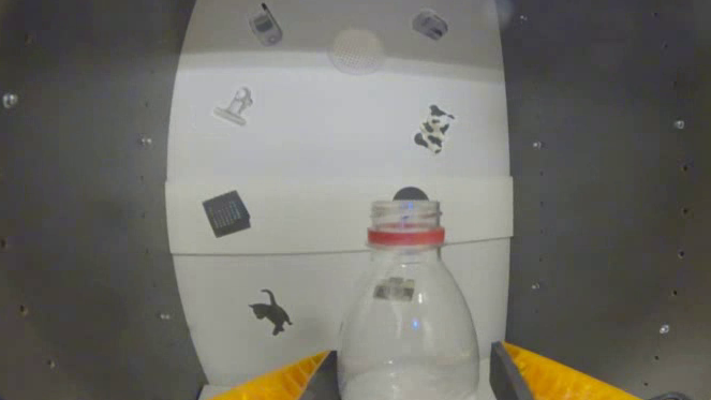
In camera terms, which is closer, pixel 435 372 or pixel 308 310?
pixel 435 372

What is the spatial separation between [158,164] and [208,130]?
0.204ft

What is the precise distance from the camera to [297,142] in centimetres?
31.7

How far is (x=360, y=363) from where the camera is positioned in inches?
4.93

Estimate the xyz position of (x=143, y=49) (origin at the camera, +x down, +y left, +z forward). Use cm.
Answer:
(-12.5, 17.3, 20.5)

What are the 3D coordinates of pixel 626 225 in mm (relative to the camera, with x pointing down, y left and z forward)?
(25, -197, 194)

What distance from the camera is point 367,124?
327 mm

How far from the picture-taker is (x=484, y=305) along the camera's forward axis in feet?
1.161

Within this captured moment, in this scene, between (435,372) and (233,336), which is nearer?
(435,372)

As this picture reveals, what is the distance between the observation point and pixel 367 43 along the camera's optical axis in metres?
0.326

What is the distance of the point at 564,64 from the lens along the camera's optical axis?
245 mm

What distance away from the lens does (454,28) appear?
1.110 feet

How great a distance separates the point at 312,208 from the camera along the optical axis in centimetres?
32.0

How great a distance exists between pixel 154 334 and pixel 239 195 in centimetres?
16.3

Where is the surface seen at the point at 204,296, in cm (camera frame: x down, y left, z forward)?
(10.8, 15.4, 30.7)

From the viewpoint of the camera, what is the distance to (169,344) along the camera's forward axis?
0.246 m

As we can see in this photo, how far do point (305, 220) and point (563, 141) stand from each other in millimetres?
253

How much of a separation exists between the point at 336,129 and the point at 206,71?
15.2 centimetres

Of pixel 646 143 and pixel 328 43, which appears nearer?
pixel 646 143

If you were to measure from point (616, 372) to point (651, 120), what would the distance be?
232 millimetres

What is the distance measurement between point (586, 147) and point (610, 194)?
0.172 ft

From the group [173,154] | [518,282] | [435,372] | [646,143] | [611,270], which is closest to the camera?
[435,372]

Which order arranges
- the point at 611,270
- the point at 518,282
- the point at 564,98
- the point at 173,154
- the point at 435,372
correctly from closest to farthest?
the point at 435,372 → the point at 611,270 → the point at 564,98 → the point at 173,154 → the point at 518,282
